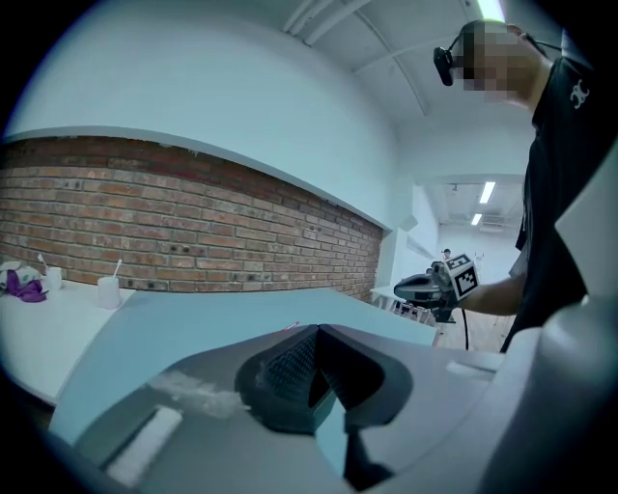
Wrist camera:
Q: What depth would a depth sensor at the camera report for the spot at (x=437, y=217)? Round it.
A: 357 centimetres.
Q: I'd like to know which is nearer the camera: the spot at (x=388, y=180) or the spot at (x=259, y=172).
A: The spot at (x=259, y=172).
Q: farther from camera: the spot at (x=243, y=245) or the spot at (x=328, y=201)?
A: The spot at (x=328, y=201).
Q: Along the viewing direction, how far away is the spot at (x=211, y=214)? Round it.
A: 60 centimetres.
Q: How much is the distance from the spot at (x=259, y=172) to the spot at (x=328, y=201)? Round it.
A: 53 centimetres.
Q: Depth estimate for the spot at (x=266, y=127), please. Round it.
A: 57 centimetres.
